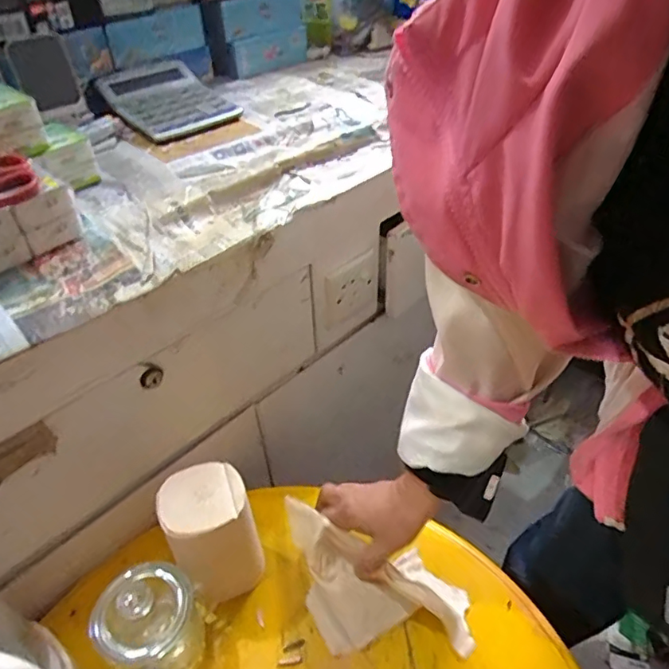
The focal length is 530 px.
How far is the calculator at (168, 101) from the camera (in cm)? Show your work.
Edge pixels: (95, 82), (242, 113)
Physical size: about 20.3 cm
Size in the image = sqrt((242 - 95)^2 + (113 - 82)^2) = 150 px
Depth = focal length * physical size / size in the image = 530 * 20.3 / 150 = 71.7 cm
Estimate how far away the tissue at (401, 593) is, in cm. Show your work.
Edge pixels: (285, 497), (470, 654)
Physical size: about 24.5 cm
Size in the image = sqrt((470 - 285)^2 + (654 - 497)^2) = 243 px
Depth = focal length * physical size / size in the image = 530 * 24.5 / 243 = 53.4 cm
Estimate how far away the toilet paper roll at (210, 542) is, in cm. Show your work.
Edge pixels: (190, 466), (234, 598)
Physical size: about 13.8 cm
Size in the image = sqrt((234 - 190)^2 + (598 - 466)^2) = 139 px
Depth = focal length * physical size / size in the image = 530 * 13.8 / 139 = 52.6 cm
